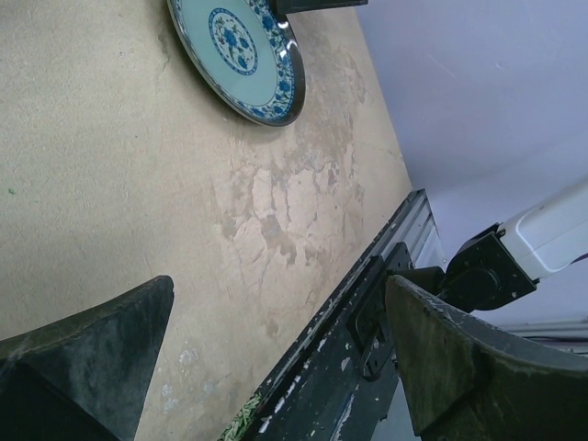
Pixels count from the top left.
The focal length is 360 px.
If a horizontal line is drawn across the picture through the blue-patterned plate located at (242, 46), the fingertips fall below it.
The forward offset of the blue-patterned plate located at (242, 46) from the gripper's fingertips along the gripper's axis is 0.226 m.
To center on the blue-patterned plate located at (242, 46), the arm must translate left.
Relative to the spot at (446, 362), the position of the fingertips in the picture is higher.
